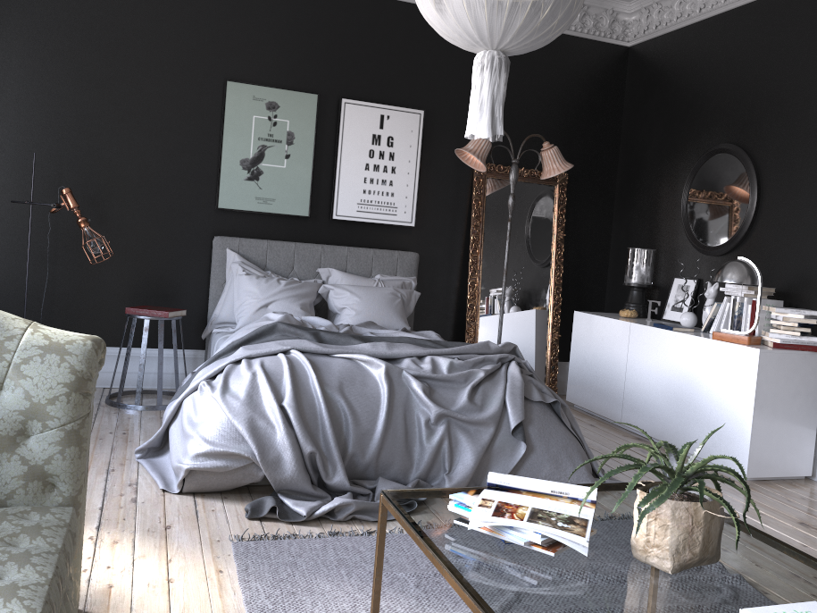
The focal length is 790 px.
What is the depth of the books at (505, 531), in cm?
225.1
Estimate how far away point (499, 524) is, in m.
2.264
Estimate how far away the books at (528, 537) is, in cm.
222.9
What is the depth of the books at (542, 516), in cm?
220.6
